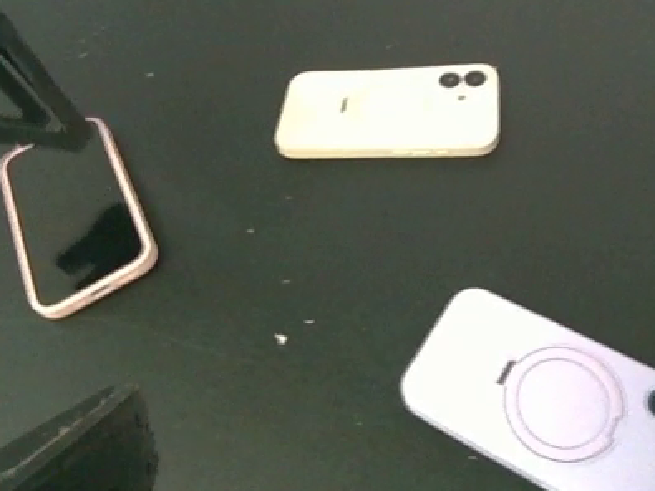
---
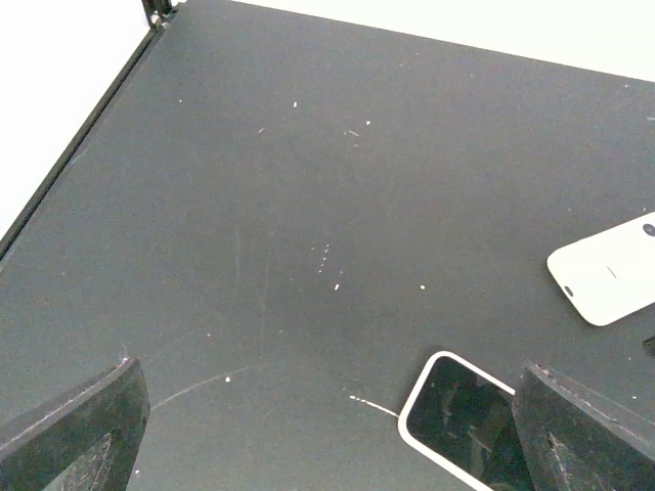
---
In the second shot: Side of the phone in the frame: right.
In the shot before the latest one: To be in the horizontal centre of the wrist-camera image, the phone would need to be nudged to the left.
